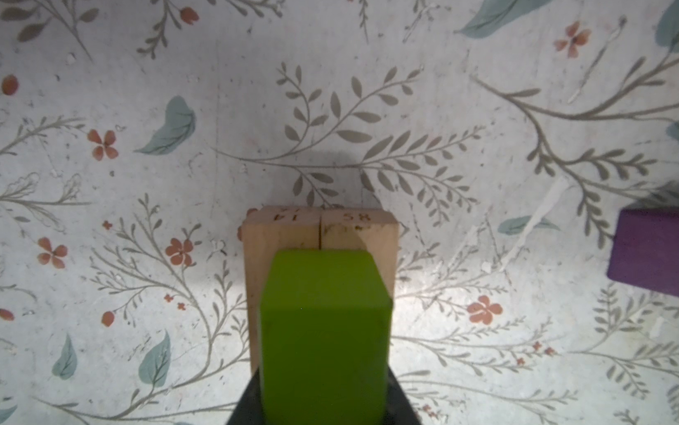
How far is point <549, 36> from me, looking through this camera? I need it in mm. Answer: 102mm.
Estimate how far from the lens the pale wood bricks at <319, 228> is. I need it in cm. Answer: 9cm.
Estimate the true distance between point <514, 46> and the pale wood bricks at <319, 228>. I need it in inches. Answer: 4in.
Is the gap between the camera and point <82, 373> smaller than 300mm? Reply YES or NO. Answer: YES.
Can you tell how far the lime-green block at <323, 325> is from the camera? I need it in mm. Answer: 62mm.
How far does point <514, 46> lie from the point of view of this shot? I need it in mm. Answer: 103mm.
